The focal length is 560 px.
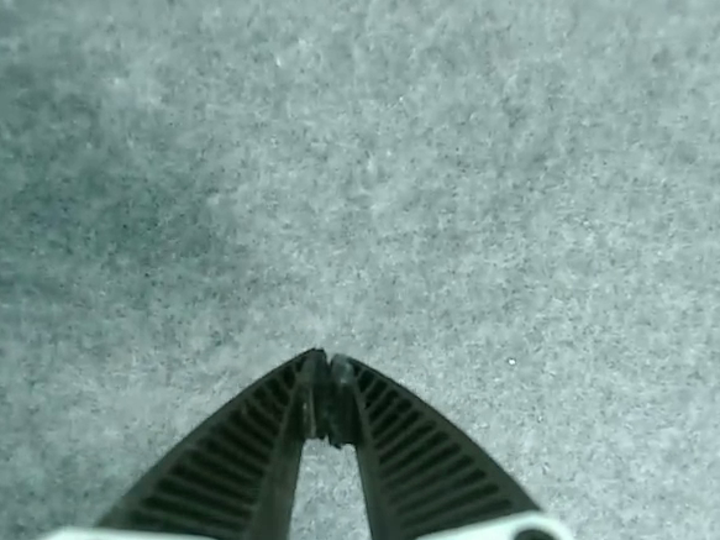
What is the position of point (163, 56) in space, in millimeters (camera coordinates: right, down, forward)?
(-66, -72, 188)

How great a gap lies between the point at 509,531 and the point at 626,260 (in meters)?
0.15

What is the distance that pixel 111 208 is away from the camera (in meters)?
0.19

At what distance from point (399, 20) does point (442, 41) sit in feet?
0.06

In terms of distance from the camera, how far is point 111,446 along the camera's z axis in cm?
19.0

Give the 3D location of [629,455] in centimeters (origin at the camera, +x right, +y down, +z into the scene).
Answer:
(9.7, 6.7, 20.1)

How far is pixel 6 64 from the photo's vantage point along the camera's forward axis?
0.18 metres

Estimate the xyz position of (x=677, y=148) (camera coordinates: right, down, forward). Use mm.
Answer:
(115, -44, 198)

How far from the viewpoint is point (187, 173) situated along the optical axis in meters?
0.19

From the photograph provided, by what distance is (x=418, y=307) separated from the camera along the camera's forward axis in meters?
0.20

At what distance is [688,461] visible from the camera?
0.20 m

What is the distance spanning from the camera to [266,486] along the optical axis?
91 millimetres

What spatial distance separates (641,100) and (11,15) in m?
0.22

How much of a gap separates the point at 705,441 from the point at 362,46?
189mm

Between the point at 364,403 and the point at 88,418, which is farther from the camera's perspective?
the point at 88,418

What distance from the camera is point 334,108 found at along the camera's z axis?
0.19 meters

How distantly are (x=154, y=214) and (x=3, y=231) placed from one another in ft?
0.16

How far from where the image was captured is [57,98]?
0.19 meters

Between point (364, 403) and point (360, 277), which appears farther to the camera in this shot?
point (360, 277)

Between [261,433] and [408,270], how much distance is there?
103 mm

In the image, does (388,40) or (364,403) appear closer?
(364,403)
